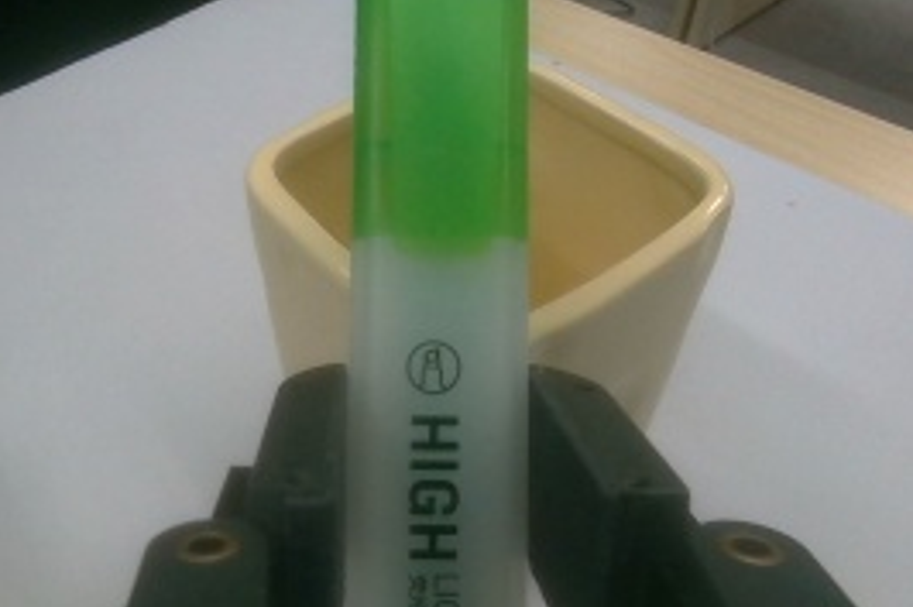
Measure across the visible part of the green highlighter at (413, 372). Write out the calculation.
True size ≈ 2.0 cm
Endpoints: (351, 372), (526, 374)
Apparent size = √((526 − 351)² + (374 − 372)²) = 175 px
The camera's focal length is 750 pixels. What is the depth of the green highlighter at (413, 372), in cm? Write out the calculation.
Distance = focal length × true size ÷ apparent size = 750 × 2.0 ÷ 175 = 8.6 cm
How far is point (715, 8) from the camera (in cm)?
175.5
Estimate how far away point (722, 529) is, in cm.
6.9
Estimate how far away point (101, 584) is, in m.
0.226
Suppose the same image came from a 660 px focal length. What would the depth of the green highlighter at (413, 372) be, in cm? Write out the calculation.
Distance = focal length × true size ÷ apparent size = 660 × 2.0 ÷ 175 = 7.5 cm
